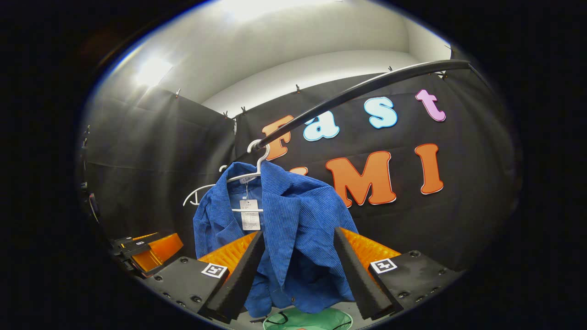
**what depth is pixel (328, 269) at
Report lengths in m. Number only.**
0.248

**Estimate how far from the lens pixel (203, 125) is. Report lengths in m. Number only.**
0.989

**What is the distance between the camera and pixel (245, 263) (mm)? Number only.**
81

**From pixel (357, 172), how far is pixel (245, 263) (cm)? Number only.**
77.7

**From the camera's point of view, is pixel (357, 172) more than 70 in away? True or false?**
False.

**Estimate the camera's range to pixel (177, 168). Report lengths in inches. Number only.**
29.7

